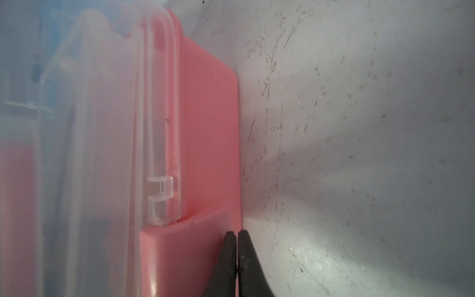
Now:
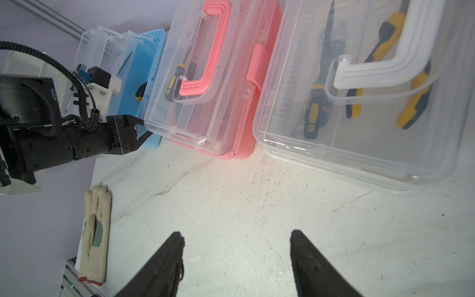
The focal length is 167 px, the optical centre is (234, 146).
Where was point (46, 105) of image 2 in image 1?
moved
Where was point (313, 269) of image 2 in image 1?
on the gripper
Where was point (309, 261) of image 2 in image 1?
on the gripper
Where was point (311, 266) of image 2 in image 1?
on the gripper
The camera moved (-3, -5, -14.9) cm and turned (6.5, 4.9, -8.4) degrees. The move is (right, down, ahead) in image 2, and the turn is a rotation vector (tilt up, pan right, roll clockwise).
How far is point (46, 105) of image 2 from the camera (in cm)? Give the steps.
Match in image 1: it moved, so can't triangulate
Estimated depth ≈ 22.4 cm
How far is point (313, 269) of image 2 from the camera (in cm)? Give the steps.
Match in image 1: it moves with the camera, so can't triangulate
Estimated depth ≈ 6.8 cm
